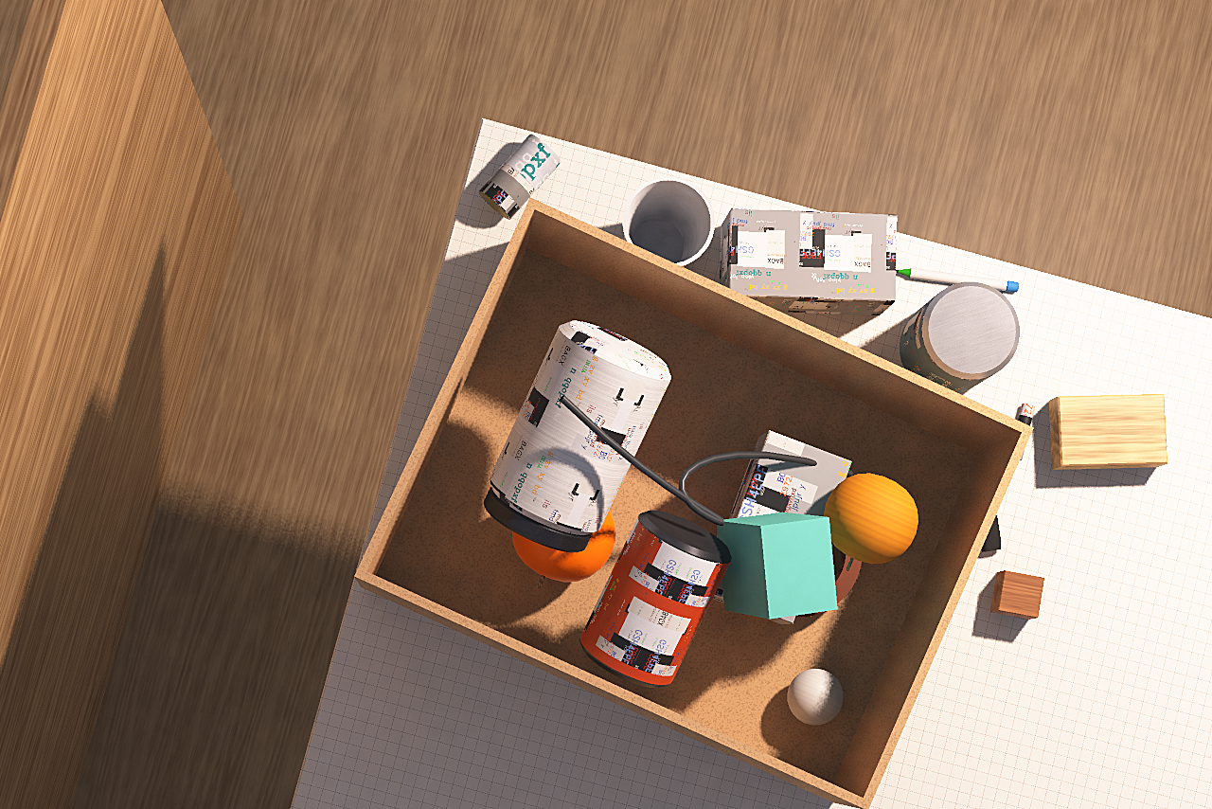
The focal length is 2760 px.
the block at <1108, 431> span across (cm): 6
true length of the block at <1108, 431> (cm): 9
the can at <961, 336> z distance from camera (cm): 206
